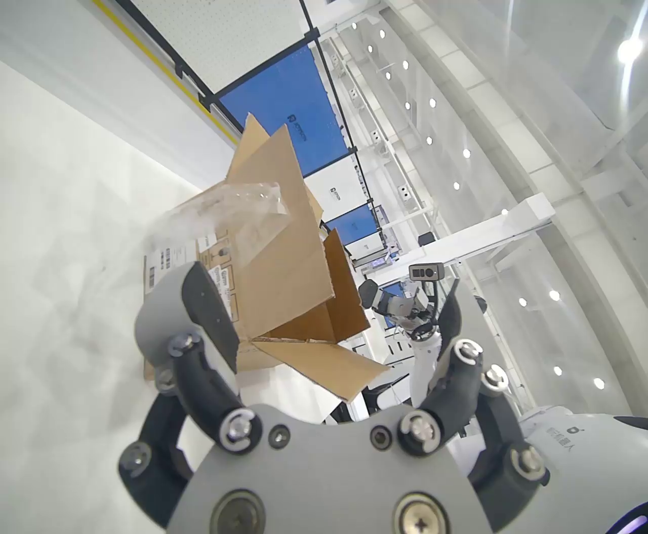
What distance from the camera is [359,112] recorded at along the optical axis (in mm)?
7998

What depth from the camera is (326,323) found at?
547mm

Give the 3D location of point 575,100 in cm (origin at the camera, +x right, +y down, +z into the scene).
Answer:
(587.6, -401.8, 512.3)

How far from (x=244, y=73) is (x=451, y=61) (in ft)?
27.006

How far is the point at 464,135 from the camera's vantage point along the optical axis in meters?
7.470

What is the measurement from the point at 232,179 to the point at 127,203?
7.27 inches

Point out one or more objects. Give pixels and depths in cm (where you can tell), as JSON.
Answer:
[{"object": "clear plastic bag", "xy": [229, 217]}, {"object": "box", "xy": [287, 263], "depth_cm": 24.9}]

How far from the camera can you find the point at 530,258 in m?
7.002

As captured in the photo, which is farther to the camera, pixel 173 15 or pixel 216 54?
pixel 216 54

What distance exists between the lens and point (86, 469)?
207mm

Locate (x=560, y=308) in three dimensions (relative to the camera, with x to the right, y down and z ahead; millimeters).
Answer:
(6337, 1152, 6363)

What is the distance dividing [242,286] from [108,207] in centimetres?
25.1

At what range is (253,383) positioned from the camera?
0.478 metres

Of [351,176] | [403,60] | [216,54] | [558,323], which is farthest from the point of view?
[403,60]

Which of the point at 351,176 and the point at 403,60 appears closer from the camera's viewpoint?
the point at 351,176

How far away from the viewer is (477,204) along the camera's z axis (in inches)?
300.70

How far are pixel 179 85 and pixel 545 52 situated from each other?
8058 millimetres

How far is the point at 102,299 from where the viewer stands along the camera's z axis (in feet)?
0.924
